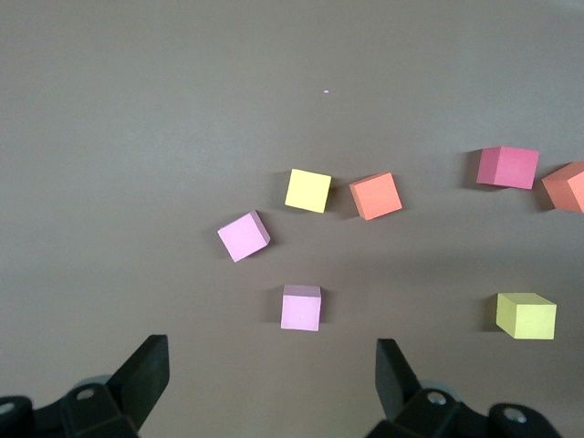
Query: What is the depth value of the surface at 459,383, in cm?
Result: 65.8 centimeters
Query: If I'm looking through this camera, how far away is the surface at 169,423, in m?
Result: 0.691 meters
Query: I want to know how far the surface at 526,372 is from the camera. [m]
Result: 0.651 meters
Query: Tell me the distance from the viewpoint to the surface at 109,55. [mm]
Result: 603 millimeters
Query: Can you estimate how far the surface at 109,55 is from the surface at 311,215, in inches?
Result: 17.6 inches
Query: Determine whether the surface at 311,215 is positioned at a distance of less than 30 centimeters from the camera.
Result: no
